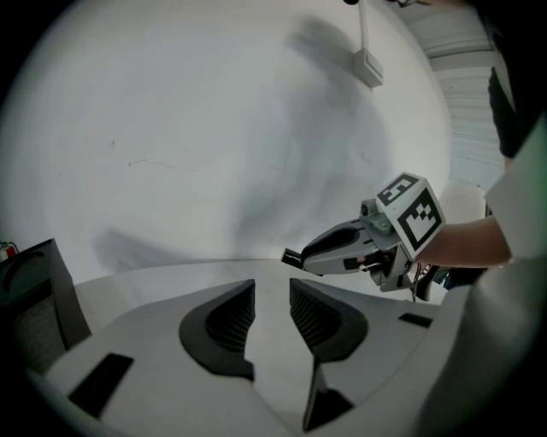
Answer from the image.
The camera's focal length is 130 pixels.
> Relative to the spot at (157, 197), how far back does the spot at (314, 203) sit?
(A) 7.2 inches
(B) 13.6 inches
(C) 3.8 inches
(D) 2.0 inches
(C) 3.8 inches
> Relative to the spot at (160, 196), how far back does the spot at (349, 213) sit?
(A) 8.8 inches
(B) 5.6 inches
(B) 5.6 inches
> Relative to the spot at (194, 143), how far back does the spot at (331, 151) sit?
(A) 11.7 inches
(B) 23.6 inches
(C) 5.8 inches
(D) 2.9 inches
(D) 2.9 inches
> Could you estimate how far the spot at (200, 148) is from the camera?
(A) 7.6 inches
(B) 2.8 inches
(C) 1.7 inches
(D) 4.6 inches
(A) 7.6 inches
